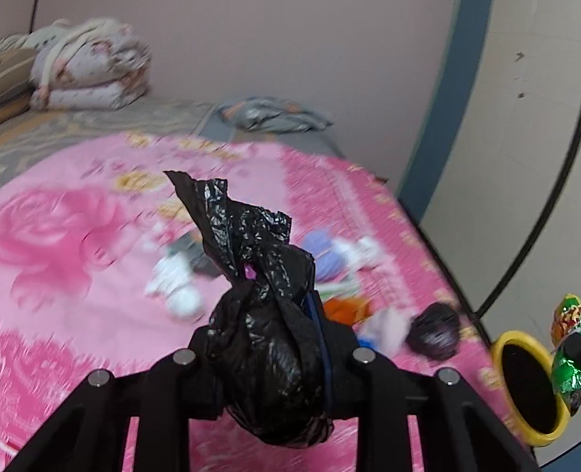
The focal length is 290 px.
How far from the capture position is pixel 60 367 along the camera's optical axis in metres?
0.174

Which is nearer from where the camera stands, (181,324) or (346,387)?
(346,387)

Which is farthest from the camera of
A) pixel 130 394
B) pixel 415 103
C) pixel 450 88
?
pixel 415 103

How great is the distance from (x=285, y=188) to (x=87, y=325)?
0.477 m

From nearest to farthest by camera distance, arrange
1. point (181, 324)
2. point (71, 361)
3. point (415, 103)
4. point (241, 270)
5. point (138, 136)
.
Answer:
point (241, 270)
point (71, 361)
point (181, 324)
point (138, 136)
point (415, 103)

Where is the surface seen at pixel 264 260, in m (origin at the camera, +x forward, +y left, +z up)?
(0.121, 0.011, -0.010)

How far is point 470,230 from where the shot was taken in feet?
3.858

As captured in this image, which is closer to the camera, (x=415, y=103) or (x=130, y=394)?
(x=130, y=394)

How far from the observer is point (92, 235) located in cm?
33.3

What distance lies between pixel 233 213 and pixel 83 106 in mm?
1468

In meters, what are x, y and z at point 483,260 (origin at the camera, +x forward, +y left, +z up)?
(1.057, -0.861, -0.113)

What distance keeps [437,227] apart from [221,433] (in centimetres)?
154.9

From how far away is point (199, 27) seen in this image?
4.277ft

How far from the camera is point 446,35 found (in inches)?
51.44

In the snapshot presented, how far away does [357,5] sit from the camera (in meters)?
1.249

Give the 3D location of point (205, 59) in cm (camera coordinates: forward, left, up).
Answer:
(142.9, 50.1, 106.6)

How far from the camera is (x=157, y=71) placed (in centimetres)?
144.1

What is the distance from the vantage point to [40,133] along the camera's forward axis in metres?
0.750

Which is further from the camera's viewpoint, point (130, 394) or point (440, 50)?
point (440, 50)

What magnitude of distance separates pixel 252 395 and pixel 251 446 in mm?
159

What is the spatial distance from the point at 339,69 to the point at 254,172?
4.116ft

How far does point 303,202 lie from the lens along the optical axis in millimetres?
577

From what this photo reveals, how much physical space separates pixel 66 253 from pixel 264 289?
338mm
